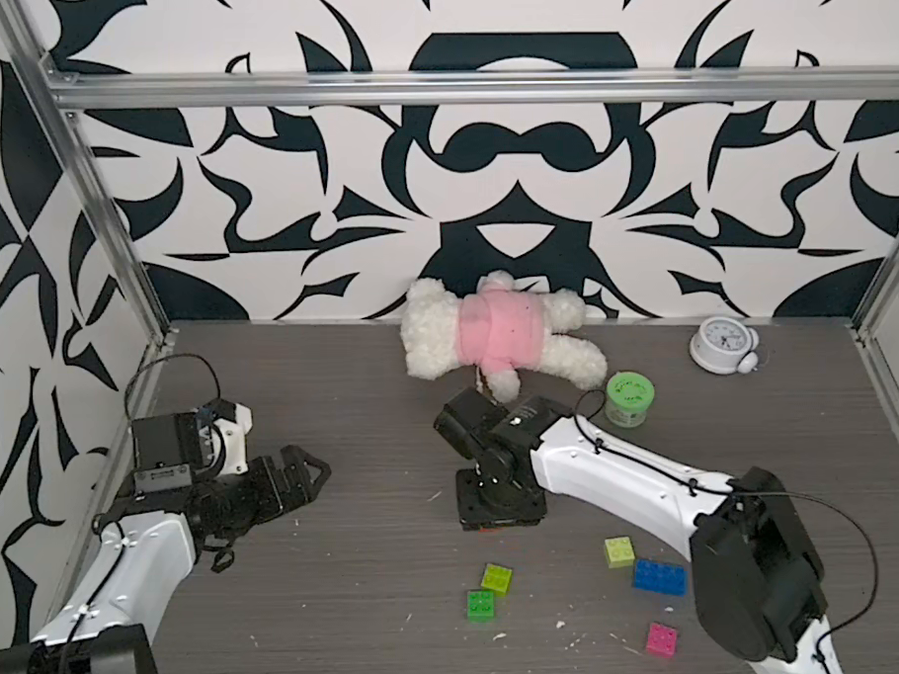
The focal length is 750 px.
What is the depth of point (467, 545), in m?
0.978
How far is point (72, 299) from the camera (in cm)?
104.9
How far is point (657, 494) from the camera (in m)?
0.602
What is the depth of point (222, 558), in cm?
77.0
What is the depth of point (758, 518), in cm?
60.5
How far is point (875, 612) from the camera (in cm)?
55.6
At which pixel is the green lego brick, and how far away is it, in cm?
(481, 602), 90.9 cm
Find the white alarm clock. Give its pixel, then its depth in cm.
(723, 343), 116.3 cm
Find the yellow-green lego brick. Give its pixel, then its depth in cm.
(619, 550), 95.6 cm
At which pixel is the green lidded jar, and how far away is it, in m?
(631, 395), 1.077 m
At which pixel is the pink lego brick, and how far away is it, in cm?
(664, 639), 88.0 cm
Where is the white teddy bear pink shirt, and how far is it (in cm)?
(500, 329), 109.9 cm
